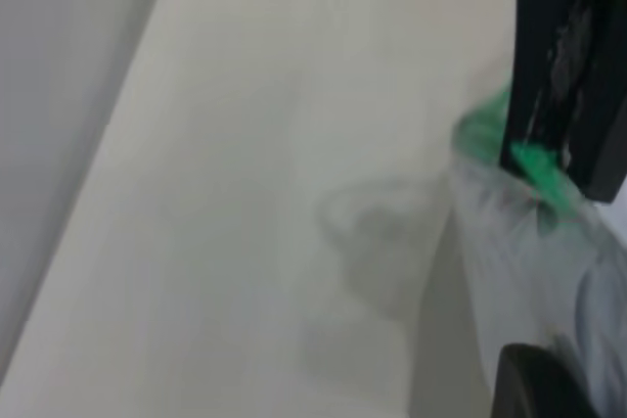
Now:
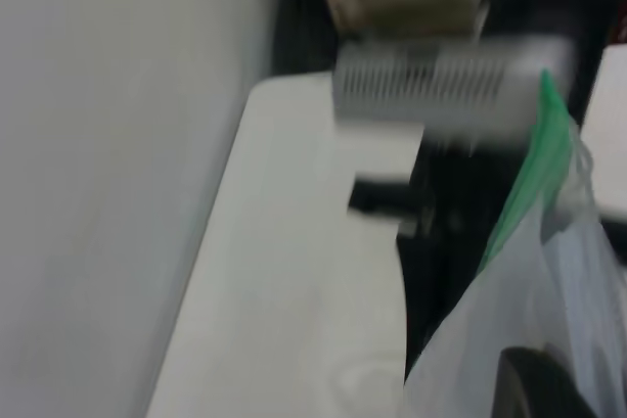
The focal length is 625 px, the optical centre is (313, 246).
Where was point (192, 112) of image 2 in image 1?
out of view
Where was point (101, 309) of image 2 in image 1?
[7, 59]
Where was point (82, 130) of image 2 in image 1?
out of view
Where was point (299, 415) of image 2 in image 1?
[265, 211]
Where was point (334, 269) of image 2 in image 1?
[323, 40]
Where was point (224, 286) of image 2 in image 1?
[179, 57]
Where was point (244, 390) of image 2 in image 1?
[198, 180]
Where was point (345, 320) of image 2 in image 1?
[332, 101]
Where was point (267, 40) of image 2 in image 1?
out of view
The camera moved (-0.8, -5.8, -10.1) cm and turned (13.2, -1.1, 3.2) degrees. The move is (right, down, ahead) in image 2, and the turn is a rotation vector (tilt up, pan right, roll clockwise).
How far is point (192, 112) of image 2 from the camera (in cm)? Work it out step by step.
Same point in image 1: out of view, so can't triangulate
Estimated depth ~ 61.0 cm
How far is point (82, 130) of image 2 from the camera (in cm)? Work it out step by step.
Same point in image 1: out of view, so can't triangulate
Estimated depth ~ 44.3 cm
